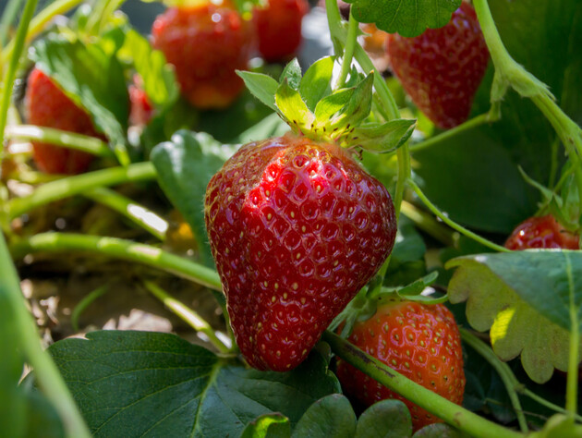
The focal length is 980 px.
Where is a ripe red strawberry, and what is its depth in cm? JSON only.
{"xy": [293, 243], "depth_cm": 17.7}
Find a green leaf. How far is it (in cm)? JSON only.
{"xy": [189, 176], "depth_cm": 22.8}
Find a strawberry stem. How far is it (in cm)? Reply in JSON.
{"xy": [117, 252], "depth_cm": 23.9}
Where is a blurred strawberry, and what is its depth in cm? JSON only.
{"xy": [442, 66], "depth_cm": 23.5}
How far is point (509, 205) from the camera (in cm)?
24.9
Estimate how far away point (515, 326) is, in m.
0.18
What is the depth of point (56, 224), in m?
0.28
